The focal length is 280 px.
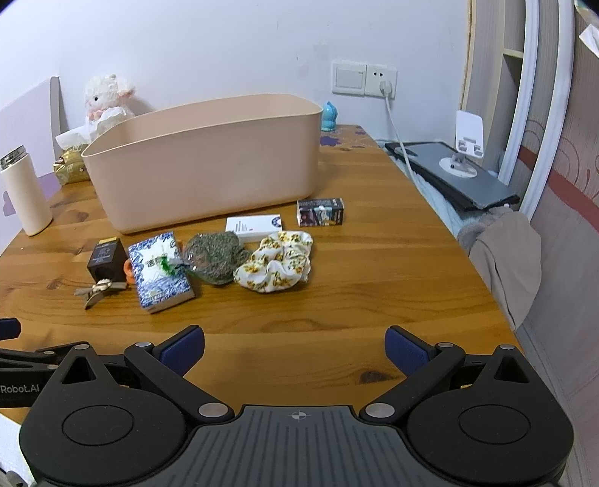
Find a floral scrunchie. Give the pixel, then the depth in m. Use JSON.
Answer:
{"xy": [276, 266], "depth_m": 0.218}

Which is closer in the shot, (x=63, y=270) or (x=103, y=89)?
(x=63, y=270)

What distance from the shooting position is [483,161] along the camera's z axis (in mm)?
707

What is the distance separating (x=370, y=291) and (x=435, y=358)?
15.7 centimetres

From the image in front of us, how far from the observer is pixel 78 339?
7.14 inches

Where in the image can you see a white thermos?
(24, 194)

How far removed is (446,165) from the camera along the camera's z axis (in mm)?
564

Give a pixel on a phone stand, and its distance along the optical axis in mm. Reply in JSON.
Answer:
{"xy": [466, 150], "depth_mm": 479}

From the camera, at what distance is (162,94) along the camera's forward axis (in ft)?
1.904

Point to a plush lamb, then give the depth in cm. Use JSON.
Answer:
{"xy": [106, 97], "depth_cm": 47.2}

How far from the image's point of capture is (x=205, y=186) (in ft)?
0.931

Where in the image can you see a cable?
(391, 117)

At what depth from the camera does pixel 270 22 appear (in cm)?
50.3

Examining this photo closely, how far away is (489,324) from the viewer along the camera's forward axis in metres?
0.197

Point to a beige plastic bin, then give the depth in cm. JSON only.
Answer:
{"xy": [210, 164], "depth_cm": 26.9}

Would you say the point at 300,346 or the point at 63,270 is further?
the point at 63,270

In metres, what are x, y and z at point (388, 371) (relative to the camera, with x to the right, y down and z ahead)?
(0.061, 0.087, 0.173)

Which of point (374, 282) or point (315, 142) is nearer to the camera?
point (374, 282)

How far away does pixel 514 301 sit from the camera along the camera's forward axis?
39.5 centimetres

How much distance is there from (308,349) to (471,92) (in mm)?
795

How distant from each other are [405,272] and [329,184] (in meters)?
0.184

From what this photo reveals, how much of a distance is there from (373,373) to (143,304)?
18.0cm

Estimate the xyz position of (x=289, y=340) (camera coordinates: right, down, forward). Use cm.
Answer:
(-0.7, 7.0, 19.5)
